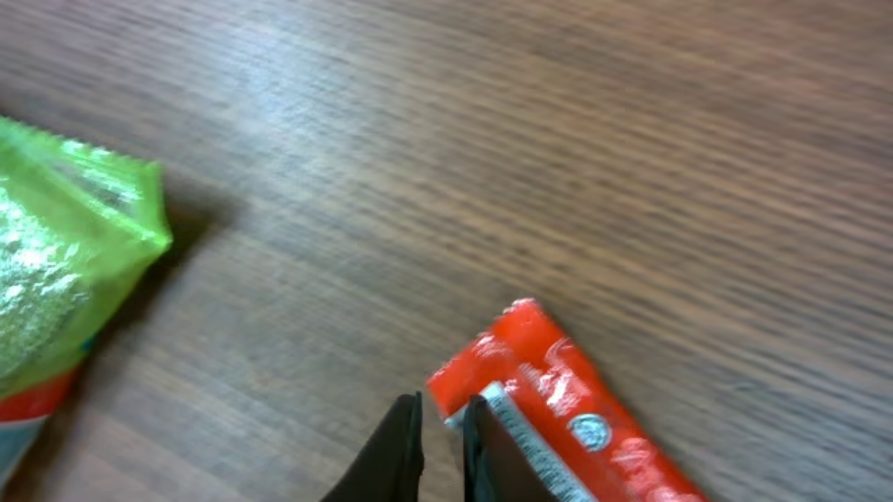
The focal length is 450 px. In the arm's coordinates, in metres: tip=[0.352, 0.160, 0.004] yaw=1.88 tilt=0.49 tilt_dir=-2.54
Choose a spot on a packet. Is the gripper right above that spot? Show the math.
Packet: at (85, 234)
Going straight down, the gripper lands at: (451, 395)
Error right in the picture ≈ -0.094 m
Error up in the picture ≈ 0.038 m
Picture right, in the arm's axes = (cos(yaw), sin(yaw)) = (cos(1.88), sin(1.88)) = (-0.304, 0.953)
Picture up, in the arm's axes = (-sin(yaw), cos(yaw)) = (-0.953, -0.304)
Move = error right × picture right + error up × picture up = -0.094 × (-0.304, 0.953) + 0.038 × (-0.953, -0.304) = (-0.008, -0.101) m
Target = tip + move = (0.352, 0.160) + (-0.008, -0.101) = (0.344, 0.059) m
Length of the move = √((-0.008)² + (-0.101)²) = 0.101 m
Lined up (within 0.02 m)? 0.101 ≥ 0.02, so no
